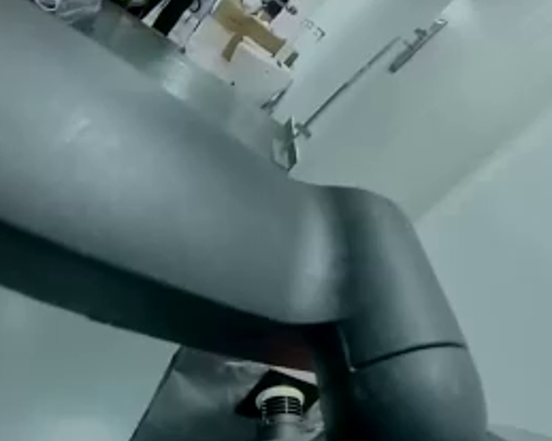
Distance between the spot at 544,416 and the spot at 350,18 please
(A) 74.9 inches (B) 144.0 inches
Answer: (B)
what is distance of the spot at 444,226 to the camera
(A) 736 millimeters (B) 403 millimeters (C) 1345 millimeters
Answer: (A)
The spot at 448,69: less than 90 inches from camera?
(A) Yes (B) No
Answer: (A)
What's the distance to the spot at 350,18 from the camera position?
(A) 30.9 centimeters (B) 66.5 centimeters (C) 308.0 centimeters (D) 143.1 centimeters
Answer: (C)
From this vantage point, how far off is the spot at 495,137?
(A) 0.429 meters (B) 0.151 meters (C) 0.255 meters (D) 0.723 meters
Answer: (D)
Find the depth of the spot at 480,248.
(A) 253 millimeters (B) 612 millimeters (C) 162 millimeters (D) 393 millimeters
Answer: (B)
